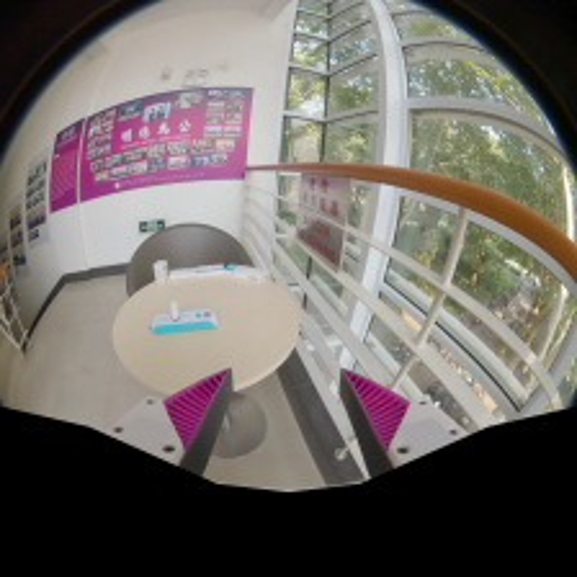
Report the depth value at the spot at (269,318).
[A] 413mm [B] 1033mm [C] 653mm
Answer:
C
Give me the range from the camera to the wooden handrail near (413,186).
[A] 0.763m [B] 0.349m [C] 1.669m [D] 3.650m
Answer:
B
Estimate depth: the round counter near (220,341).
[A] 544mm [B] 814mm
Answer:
A
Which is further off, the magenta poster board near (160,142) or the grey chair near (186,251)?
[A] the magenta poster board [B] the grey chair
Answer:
A
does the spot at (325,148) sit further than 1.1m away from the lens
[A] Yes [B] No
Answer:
A
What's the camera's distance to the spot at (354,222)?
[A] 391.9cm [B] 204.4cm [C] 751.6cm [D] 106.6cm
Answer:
B
